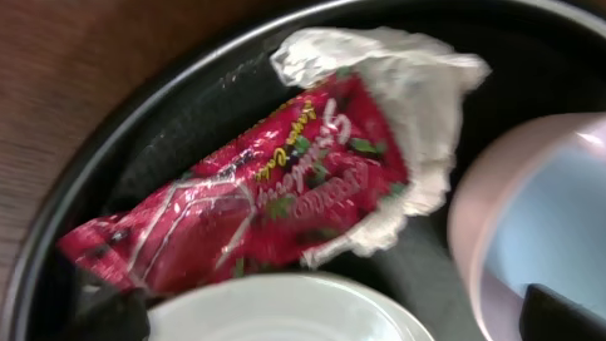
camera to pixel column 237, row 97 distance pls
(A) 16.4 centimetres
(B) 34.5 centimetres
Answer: A
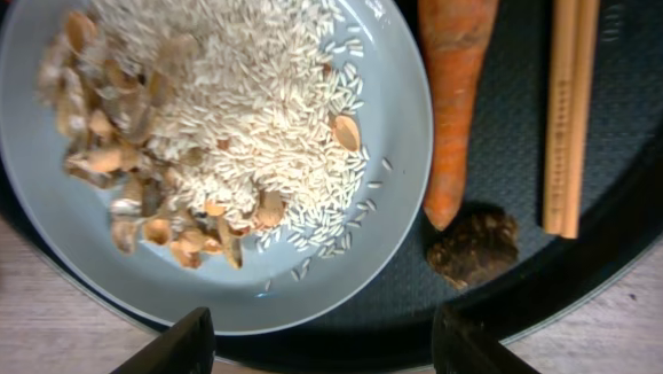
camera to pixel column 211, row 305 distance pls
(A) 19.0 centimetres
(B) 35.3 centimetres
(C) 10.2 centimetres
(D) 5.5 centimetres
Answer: A
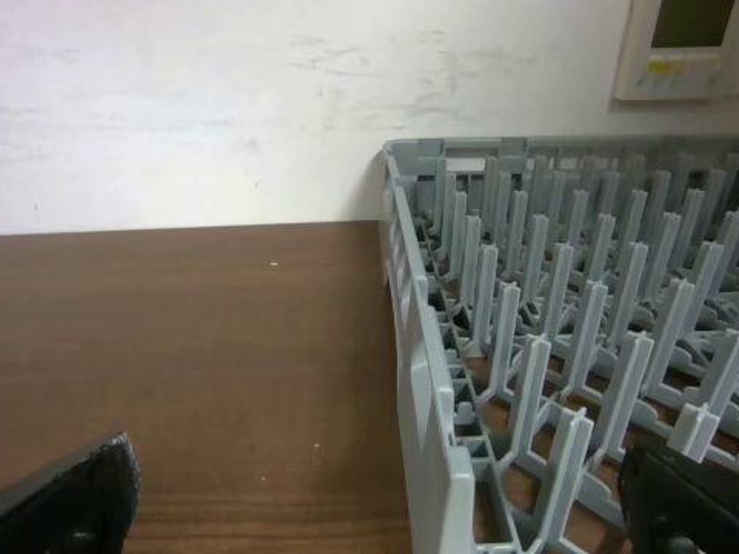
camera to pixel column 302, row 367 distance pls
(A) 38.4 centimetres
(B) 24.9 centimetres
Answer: A
